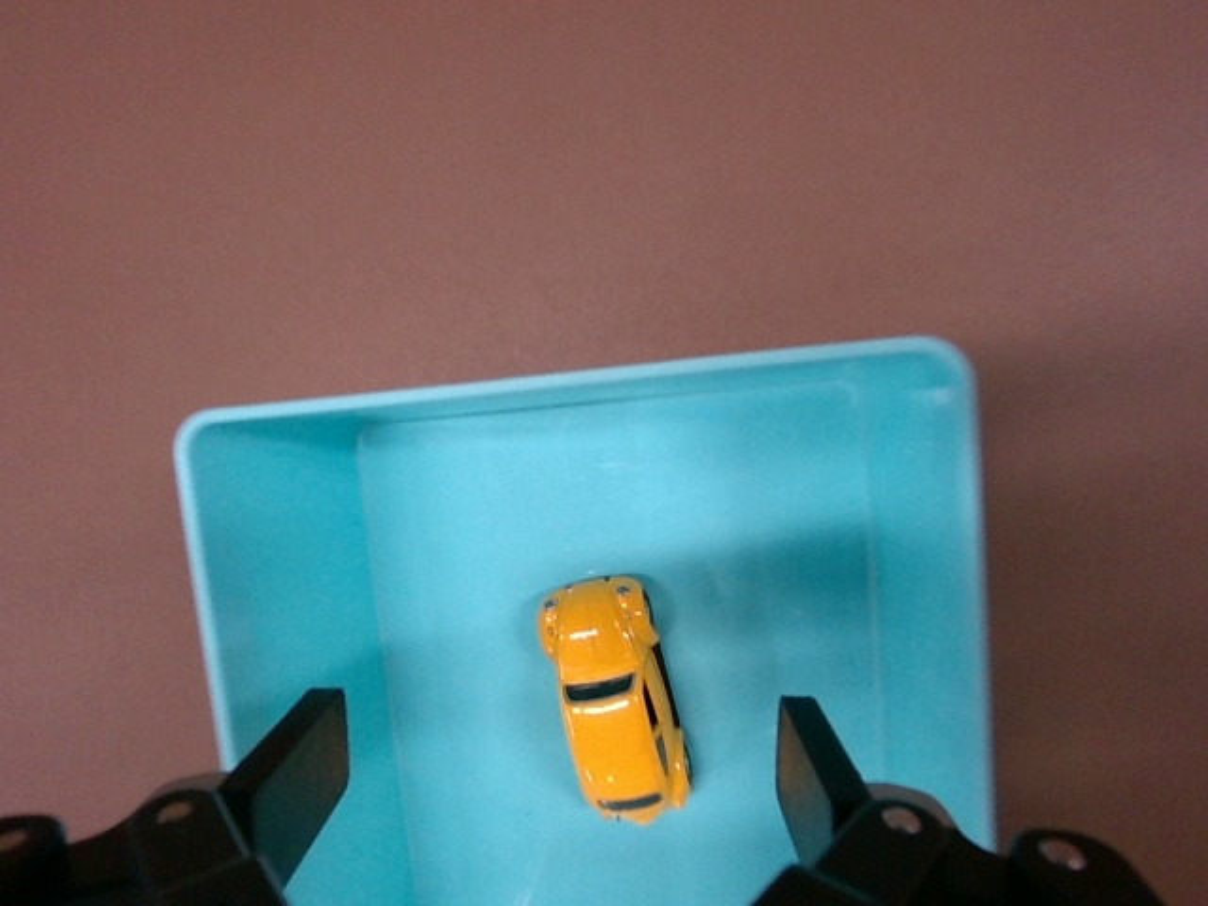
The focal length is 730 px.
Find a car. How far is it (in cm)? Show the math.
Location: (597, 633)
Edge pixels: (584, 580), (649, 822)
Apparent size = sqrt((649 - 584)**2 + (822 - 580)**2) = 251 px
Physical size ~ 10.4 cm
Distance from the camera = focal length * physical size / apparent size = 730 * 10.4 / 251 = 30.2 cm
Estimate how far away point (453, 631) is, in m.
0.334
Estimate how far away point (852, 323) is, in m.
0.297
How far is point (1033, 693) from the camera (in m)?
0.301
